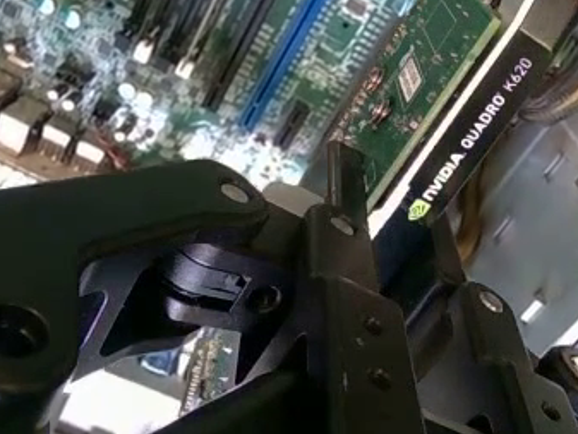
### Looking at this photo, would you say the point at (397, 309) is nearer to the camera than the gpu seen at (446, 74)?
yes

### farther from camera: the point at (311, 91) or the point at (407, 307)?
the point at (311, 91)

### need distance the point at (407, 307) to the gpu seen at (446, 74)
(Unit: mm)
roughly 45 mm

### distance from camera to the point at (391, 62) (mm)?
roughly 160 mm

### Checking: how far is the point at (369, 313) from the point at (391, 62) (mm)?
roughly 85 mm

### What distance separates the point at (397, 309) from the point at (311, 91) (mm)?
roughly 262 mm

